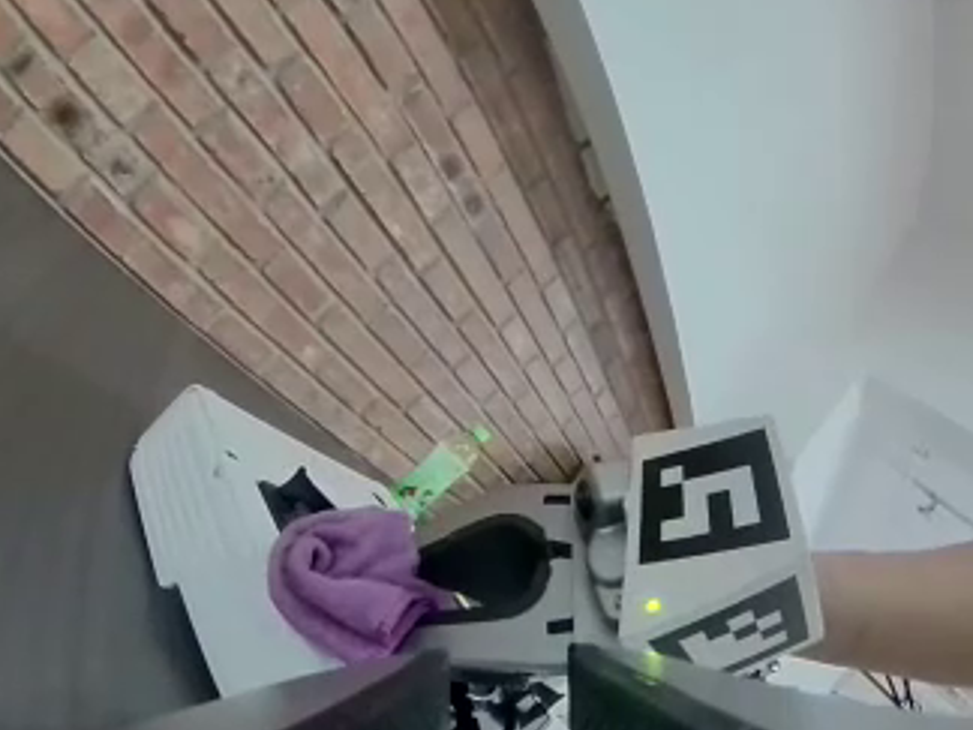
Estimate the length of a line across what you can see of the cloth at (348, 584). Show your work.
Real size ≈ 7.1 cm
Edge pixels: (288, 627), (416, 537)
Size in the image = √((416 - 288)² + (627 - 537)²) = 156 px
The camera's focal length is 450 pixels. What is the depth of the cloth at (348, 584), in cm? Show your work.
Depth = focal length × real size / size in the image = 450 × 7.1 / 156 = 20.5 cm
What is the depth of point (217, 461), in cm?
23.7
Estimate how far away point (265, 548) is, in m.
0.211
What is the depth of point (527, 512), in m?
0.226
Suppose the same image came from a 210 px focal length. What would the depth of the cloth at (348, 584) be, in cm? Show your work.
Depth = focal length × real size / size in the image = 210 × 7.1 / 156 = 9.6 cm
